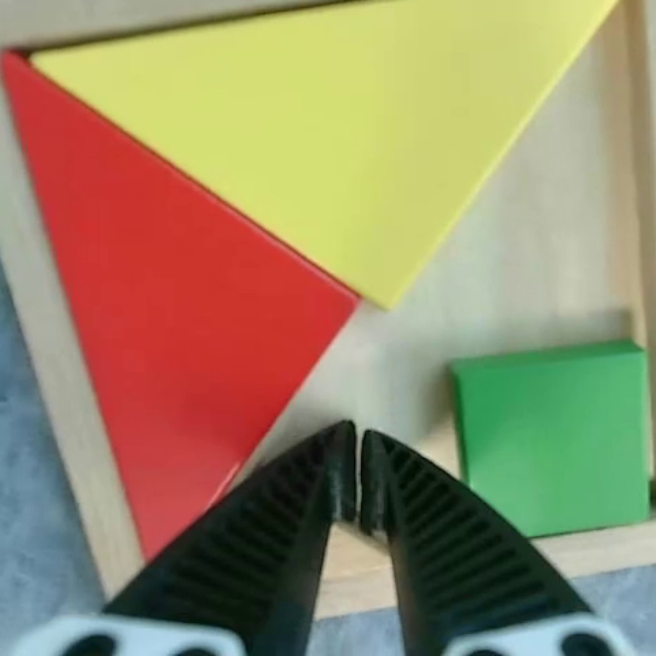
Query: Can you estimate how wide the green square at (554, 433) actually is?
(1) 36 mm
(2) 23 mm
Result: (1) 36 mm
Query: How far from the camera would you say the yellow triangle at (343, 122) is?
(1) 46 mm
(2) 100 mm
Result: (2) 100 mm
